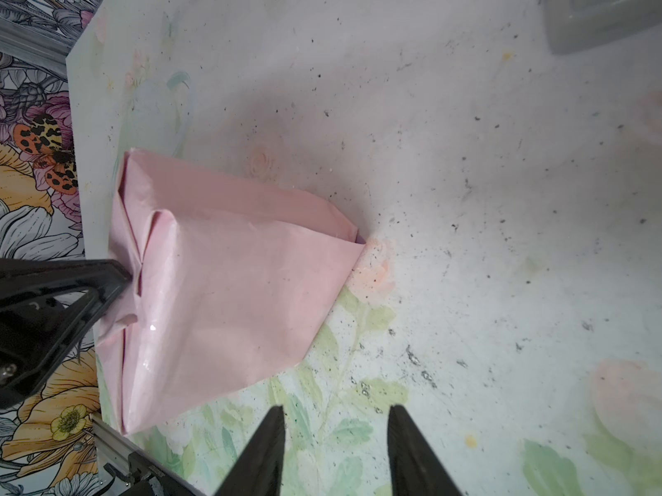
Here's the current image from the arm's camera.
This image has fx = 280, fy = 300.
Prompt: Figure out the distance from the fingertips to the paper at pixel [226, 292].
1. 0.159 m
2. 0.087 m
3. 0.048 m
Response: 2

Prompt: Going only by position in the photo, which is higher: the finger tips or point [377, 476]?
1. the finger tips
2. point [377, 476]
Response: 1

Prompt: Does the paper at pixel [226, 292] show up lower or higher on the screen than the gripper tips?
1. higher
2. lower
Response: 1

